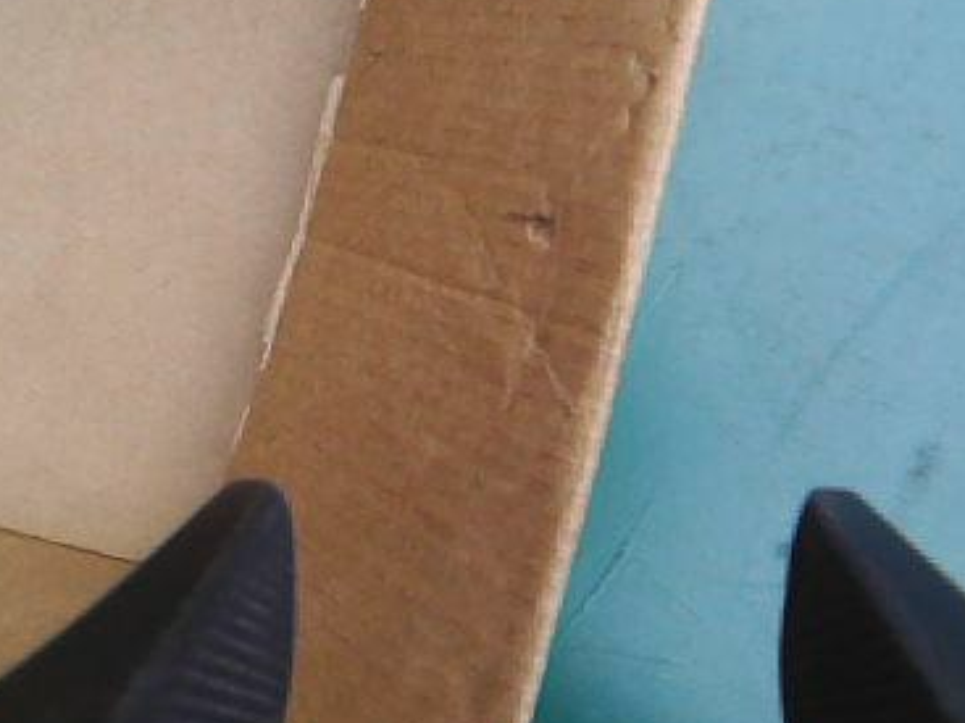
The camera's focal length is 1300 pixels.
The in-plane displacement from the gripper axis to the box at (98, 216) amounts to 3.9 in left and 1.1 in down.
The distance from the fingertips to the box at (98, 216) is 8.1 in.
